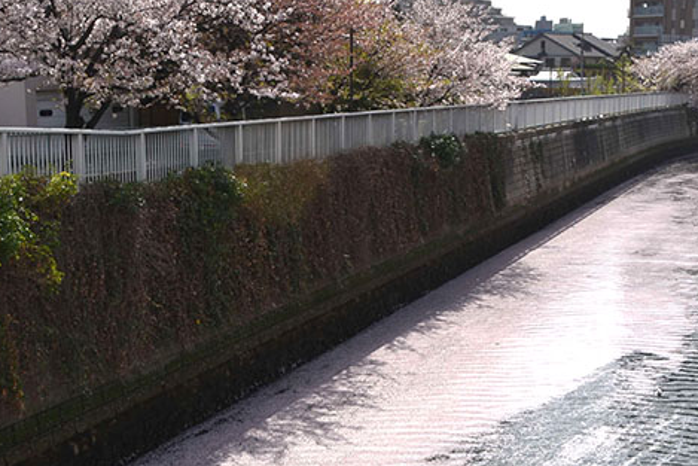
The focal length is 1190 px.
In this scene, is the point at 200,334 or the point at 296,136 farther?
the point at 296,136

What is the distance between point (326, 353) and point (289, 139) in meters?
4.07

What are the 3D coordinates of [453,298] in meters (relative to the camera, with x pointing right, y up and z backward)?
(2.38, -1.50, -27.21)

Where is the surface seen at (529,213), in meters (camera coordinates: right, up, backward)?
(5.65, 0.60, -37.47)

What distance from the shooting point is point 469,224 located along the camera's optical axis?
104 ft

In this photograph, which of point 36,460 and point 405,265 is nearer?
point 36,460

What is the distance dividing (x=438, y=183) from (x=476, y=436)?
44.7 ft

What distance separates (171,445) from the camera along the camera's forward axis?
16.3 meters

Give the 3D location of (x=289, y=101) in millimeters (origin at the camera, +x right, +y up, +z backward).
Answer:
(-1590, 3481, -31934)

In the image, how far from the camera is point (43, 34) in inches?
956

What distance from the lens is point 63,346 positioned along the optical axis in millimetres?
14725

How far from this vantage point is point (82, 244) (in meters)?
15.4

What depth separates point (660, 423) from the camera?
16969mm

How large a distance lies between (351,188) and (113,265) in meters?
9.08

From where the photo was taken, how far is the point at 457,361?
2105cm

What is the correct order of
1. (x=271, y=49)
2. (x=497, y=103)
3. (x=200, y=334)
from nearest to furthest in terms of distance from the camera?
1. (x=200, y=334)
2. (x=271, y=49)
3. (x=497, y=103)

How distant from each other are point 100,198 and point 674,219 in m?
29.4

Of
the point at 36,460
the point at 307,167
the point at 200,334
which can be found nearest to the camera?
the point at 36,460

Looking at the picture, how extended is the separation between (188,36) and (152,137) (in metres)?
8.27

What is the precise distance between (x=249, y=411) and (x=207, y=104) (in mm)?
12761

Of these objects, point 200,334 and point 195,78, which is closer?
point 200,334

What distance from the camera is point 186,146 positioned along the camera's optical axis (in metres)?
18.7

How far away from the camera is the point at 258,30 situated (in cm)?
2769
